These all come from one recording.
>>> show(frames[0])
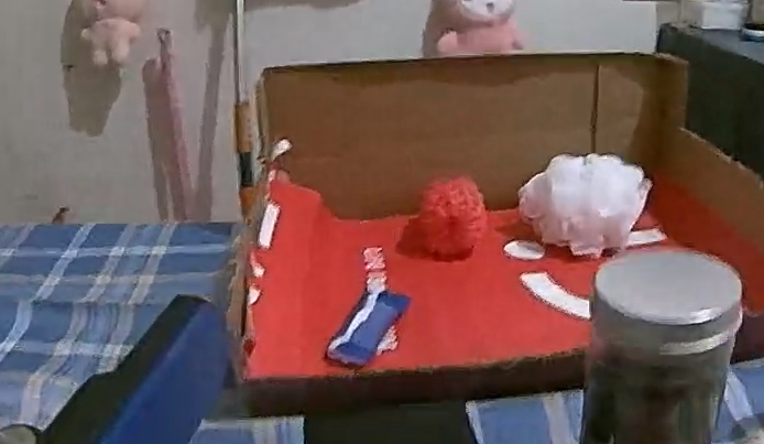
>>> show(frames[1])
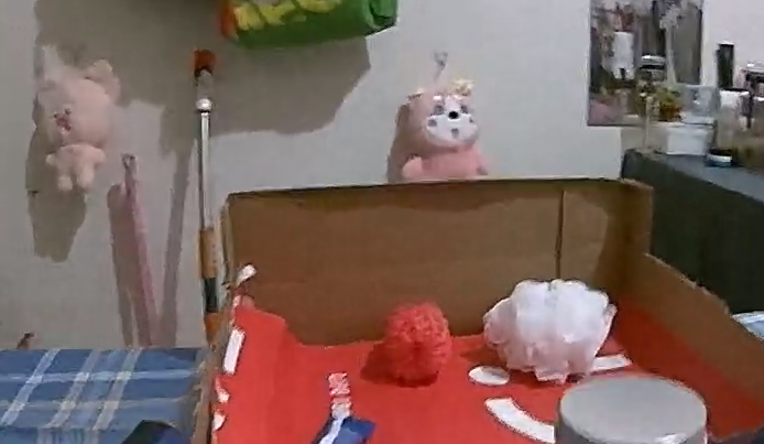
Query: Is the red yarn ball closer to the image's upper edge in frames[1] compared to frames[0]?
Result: No.
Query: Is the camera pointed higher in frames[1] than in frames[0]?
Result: Yes.
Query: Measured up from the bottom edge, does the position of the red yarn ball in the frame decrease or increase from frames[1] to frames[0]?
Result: Increase.
